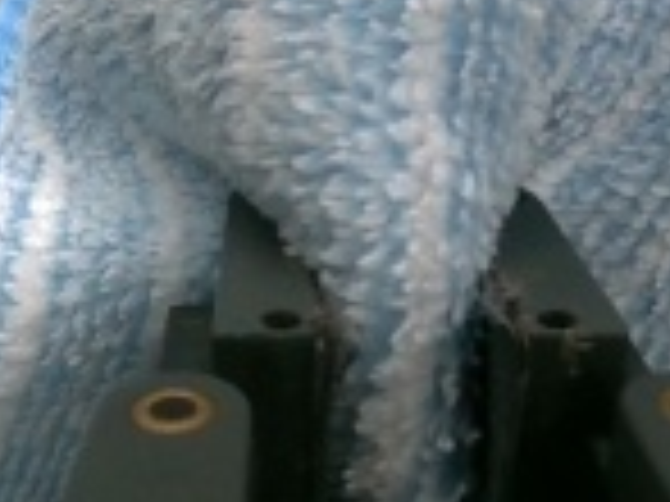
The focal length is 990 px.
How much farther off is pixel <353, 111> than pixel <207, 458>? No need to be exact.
21 millimetres
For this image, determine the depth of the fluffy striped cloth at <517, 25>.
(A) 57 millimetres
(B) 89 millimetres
B
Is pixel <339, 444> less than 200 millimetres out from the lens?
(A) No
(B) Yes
B
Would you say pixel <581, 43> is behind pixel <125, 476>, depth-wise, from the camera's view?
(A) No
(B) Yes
B
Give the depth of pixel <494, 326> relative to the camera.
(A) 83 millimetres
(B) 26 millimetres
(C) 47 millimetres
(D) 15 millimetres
A
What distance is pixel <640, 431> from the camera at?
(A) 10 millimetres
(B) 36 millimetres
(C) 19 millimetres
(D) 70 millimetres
D
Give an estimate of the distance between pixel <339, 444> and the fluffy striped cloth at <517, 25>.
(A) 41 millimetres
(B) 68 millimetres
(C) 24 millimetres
A
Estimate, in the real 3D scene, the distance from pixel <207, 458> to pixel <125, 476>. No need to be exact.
5 millimetres
